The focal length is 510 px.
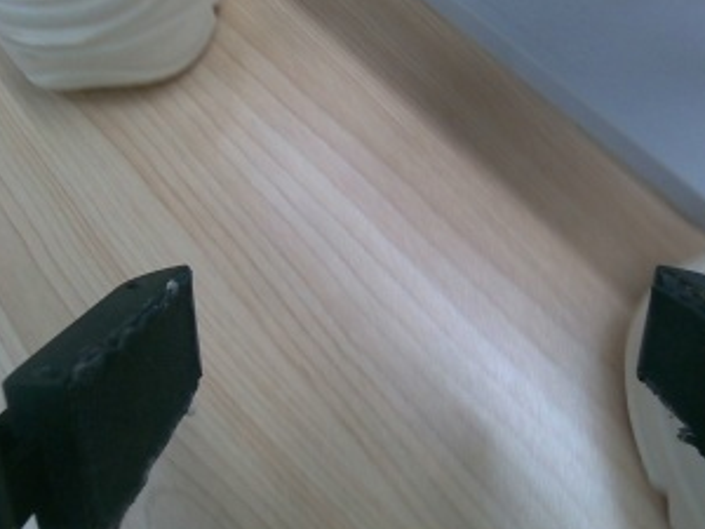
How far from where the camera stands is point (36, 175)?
209 millimetres

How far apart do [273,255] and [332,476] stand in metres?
0.079

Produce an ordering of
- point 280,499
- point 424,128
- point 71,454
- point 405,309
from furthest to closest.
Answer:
point 424,128
point 405,309
point 280,499
point 71,454

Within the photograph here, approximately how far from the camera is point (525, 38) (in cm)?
21.6

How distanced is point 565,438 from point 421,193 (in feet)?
0.324

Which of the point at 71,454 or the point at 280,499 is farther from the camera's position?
the point at 280,499

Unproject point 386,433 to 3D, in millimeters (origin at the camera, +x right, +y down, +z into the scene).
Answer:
(11, 54, 163)

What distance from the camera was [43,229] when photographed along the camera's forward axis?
0.653ft

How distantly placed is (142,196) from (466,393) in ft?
0.467

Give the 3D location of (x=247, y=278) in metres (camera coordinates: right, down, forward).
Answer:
(-0.037, 0.005, 0.186)

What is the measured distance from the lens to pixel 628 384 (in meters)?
0.160

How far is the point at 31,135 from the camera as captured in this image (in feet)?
0.711

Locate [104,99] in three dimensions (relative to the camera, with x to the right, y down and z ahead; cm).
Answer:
(-10.6, -7.1, 22.2)

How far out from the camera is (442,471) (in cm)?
15.8

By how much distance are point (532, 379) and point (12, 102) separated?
0.239 m

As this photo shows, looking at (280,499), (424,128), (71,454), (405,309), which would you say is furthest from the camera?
(424,128)

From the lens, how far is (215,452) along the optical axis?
0.538ft

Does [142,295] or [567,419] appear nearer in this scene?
[142,295]

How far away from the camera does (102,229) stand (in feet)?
0.649

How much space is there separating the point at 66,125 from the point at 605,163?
0.726 feet

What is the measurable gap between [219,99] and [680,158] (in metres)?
0.186

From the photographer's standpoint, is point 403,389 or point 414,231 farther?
point 414,231

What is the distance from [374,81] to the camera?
218 millimetres
